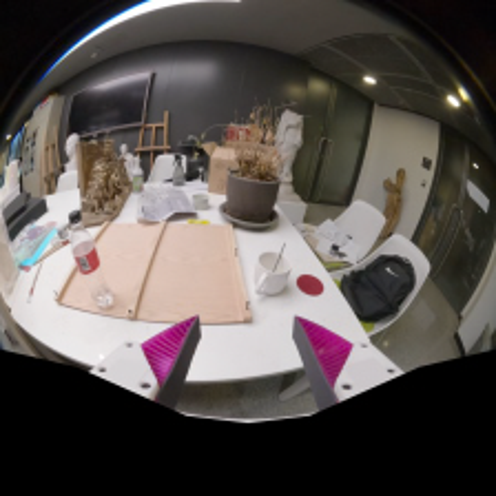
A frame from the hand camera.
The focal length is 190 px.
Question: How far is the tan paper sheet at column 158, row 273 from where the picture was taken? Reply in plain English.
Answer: Relative to the camera, the tan paper sheet at column 158, row 273 sits at a depth of 19.8 in.

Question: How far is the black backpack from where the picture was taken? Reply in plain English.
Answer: Relative to the camera, the black backpack sits at a depth of 32.0 in.

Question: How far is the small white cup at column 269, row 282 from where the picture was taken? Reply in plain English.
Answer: Relative to the camera, the small white cup at column 269, row 282 sits at a depth of 18.6 in.

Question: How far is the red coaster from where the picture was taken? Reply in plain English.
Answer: Relative to the camera, the red coaster sits at a depth of 22.1 in.

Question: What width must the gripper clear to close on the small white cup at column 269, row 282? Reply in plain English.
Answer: Measured across, the small white cup at column 269, row 282 comes to 3.2 in.

